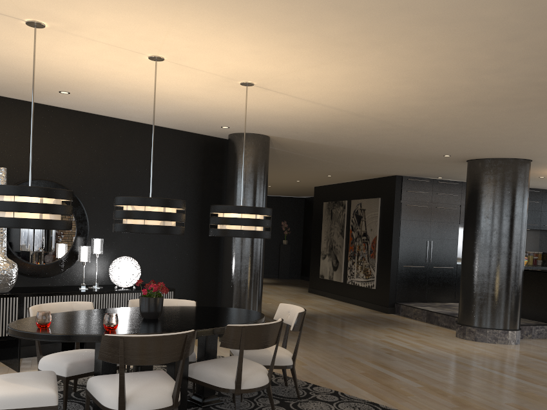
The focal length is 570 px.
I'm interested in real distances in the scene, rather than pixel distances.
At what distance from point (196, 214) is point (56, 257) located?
1.96 m

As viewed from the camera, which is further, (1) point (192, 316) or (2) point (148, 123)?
(2) point (148, 123)

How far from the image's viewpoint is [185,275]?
7412 mm

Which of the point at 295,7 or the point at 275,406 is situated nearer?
the point at 295,7

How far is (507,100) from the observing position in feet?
16.8

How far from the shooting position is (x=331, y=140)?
25.1 feet

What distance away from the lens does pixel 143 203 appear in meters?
4.04

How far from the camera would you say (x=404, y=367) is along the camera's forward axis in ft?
21.0

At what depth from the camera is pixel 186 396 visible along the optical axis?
414 centimetres

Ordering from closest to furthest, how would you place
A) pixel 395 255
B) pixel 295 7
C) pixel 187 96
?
pixel 295 7
pixel 187 96
pixel 395 255

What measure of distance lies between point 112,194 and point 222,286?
1.86m

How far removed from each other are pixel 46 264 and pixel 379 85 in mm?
3948

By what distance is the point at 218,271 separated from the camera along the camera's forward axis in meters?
7.79

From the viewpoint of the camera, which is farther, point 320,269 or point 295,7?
point 320,269

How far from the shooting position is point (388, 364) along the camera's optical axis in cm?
654

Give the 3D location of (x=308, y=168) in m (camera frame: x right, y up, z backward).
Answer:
(0.66, 0.68, -10.96)

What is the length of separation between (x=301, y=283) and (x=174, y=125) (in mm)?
10942

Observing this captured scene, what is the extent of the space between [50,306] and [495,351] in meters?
5.95

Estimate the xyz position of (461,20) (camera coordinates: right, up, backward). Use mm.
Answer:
(1081, 1054, -3397)

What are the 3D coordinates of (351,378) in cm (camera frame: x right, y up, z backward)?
(81, -180, -581)

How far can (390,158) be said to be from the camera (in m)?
9.00

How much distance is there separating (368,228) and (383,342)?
4292mm

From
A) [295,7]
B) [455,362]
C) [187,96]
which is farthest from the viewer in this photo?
[455,362]
